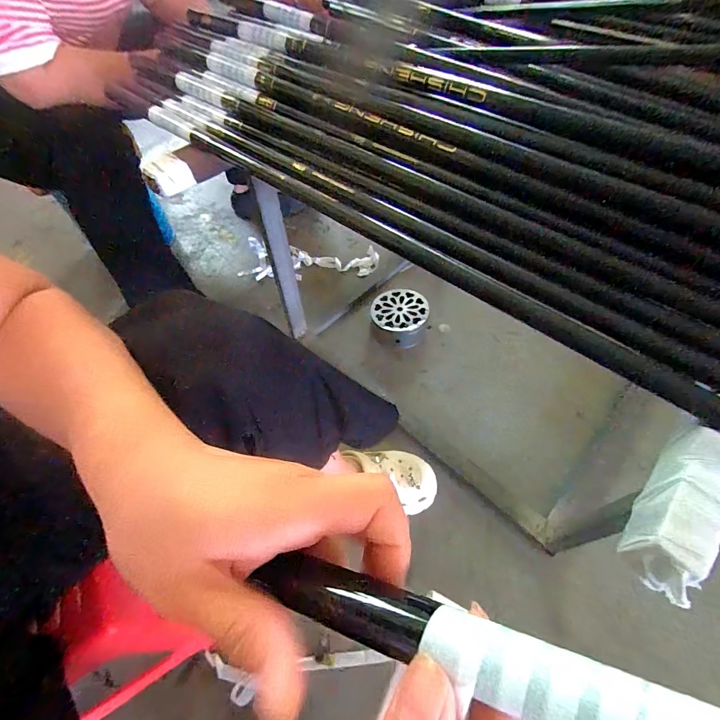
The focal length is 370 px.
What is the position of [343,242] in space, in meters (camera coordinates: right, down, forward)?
(-0.050, -0.347, 1.093)

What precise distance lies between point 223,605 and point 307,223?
1098 millimetres

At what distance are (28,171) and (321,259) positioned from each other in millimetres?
638

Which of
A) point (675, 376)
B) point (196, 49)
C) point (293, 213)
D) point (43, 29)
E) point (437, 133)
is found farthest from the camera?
point (293, 213)

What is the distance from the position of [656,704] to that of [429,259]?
0.822 feet

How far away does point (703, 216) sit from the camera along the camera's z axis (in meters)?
0.24

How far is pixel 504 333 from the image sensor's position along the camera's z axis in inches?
33.78

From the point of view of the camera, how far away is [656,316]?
0.787ft

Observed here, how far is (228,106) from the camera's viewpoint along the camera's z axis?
0.41m

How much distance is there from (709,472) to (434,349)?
0.69 metres

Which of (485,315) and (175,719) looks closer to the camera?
(175,719)

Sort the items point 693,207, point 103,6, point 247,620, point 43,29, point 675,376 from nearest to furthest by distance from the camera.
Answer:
point 247,620 < point 675,376 < point 693,207 < point 43,29 < point 103,6

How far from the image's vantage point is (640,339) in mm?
235

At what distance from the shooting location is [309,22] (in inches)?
18.25

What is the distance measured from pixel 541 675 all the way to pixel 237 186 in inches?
49.86

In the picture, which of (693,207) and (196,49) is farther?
(196,49)

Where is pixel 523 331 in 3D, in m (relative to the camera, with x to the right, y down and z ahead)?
(0.372, -0.065, 0.844)

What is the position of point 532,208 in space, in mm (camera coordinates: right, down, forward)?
(132, -117, 285)

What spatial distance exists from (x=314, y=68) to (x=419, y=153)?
17.6 cm

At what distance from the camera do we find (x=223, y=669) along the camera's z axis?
55.0 cm

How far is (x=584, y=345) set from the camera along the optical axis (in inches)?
9.32

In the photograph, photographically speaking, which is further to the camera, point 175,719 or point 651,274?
point 175,719

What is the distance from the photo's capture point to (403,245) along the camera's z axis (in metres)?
0.29
